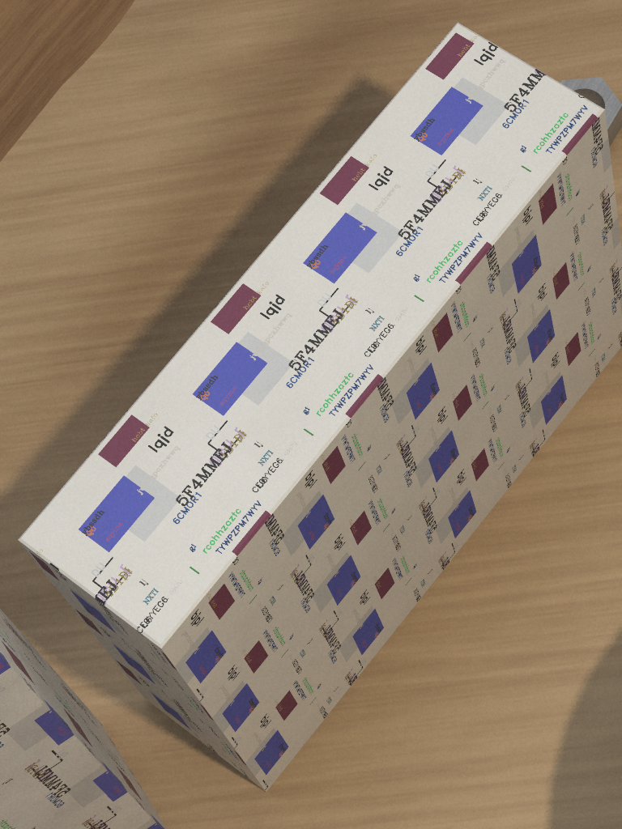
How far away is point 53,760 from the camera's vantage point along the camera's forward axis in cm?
72.0

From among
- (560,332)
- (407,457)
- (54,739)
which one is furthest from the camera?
(560,332)

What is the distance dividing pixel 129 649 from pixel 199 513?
71 mm

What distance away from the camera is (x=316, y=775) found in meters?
0.842

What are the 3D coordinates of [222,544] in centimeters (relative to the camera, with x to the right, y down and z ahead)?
(-2.6, 3.8, 70.5)

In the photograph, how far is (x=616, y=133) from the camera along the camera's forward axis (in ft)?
3.019

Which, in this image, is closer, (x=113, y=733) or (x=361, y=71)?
(x=113, y=733)

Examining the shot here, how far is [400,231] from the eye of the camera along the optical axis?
2.415ft

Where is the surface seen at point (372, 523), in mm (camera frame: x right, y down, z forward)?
(20, 35, 778)

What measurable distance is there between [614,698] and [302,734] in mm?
108

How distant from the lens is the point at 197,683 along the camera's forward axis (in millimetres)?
734

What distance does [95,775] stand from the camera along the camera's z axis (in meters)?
0.747

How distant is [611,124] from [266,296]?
22.8 centimetres

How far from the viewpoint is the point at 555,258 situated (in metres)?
0.780

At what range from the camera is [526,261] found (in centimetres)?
75.9

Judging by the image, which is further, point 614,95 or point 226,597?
point 614,95

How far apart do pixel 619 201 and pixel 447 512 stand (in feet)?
0.507
